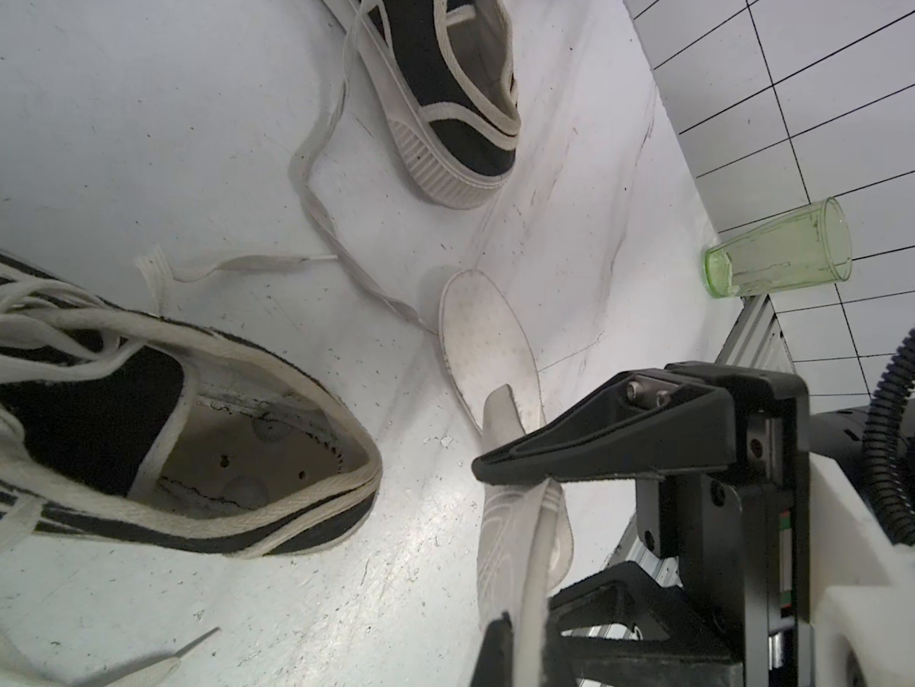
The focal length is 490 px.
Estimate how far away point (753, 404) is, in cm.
15.7
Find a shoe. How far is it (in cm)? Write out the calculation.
Location: (432, 39)
Edge pixels: (368, 73), (503, 6)
Apparent span = sqrt((503 - 368)^2 + (73 - 6)^2) = 151 px
Real span: about 9.1 cm
Distance = focal length * real span / apparent span = 490 * 9.1 / 151 = 29.5 cm
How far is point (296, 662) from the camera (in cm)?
26.0
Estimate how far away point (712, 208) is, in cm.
69.8
